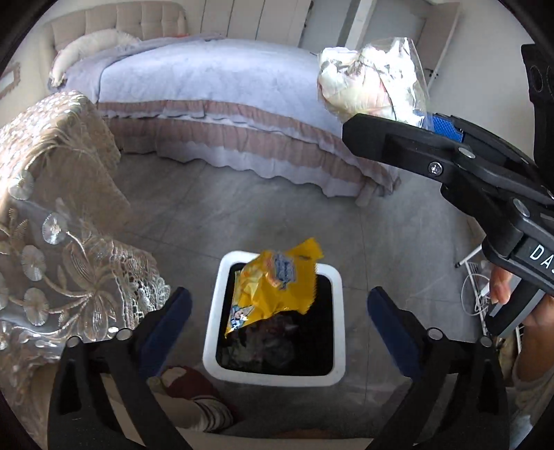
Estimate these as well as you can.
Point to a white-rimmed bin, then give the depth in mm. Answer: (x=338, y=301), 331 millimetres
